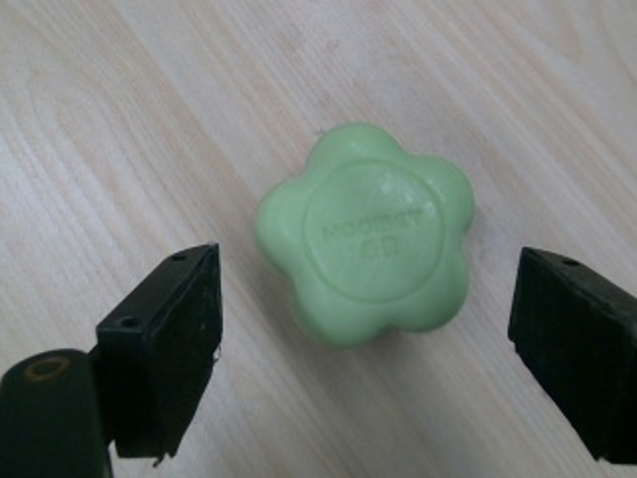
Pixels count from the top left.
[request] distance from camera to the surface at (158, 287)? Use centimetres.
[reply] around 7.6 cm
[request] In terms of distance from the camera, by what margin does the surface at (434, 299) exceed the surface at (208, 305)? Use centimetres.
[reply] around 2.9 cm
[request] How far away does the green soap @ (367, 243) sit from the point where this was shot? Use centimetres.
[reply] around 11.7 cm
[request] depth from camera for the surface at (200, 148)
Use centimetres.
[reply] around 15.2 cm
